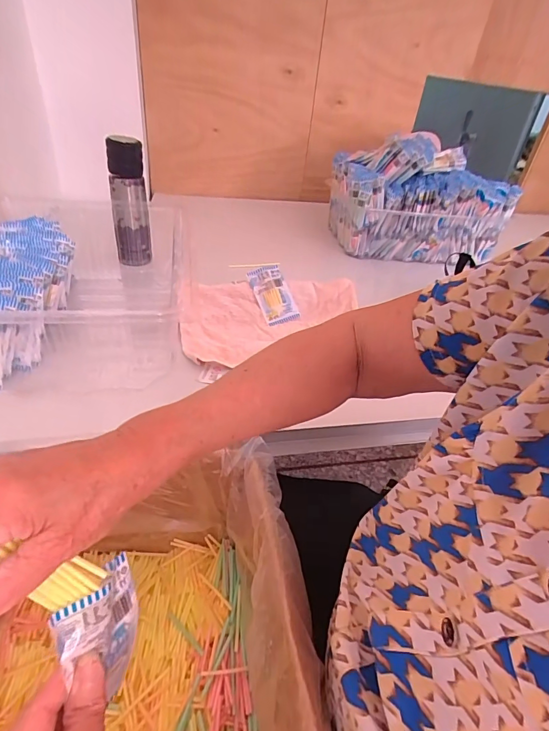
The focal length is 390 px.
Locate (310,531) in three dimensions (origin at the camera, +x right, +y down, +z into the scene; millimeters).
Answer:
(53, 246, 578)

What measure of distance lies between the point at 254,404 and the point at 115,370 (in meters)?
0.317

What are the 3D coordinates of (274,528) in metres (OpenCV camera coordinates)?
(0.000, 0.150, 0.357)

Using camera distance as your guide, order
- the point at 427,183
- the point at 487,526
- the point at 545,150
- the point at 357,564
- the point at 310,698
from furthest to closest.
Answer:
the point at 545,150 > the point at 427,183 > the point at 357,564 > the point at 310,698 > the point at 487,526

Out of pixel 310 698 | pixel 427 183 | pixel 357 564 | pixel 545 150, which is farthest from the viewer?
pixel 545 150

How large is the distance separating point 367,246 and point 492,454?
843mm

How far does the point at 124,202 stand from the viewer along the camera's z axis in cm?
75.7

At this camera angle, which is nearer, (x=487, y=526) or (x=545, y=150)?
(x=487, y=526)

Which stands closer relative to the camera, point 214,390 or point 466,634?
point 466,634

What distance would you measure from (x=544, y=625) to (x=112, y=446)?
0.818ft

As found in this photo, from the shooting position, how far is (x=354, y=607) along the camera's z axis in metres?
0.292

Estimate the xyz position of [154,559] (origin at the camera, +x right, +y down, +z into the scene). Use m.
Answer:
(-0.153, 0.248, 0.497)

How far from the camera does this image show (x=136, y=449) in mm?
246

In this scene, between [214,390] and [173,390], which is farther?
[173,390]

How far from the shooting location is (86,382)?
1.683 feet

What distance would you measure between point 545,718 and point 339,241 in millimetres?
1024

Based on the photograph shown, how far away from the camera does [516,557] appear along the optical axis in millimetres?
205

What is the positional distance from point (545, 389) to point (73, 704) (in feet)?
1.051

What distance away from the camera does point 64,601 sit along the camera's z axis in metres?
0.230

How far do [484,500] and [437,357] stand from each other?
10.1 centimetres

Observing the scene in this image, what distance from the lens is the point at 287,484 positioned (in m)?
0.581

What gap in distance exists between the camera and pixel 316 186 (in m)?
1.436

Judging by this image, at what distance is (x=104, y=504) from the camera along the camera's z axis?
0.226 meters
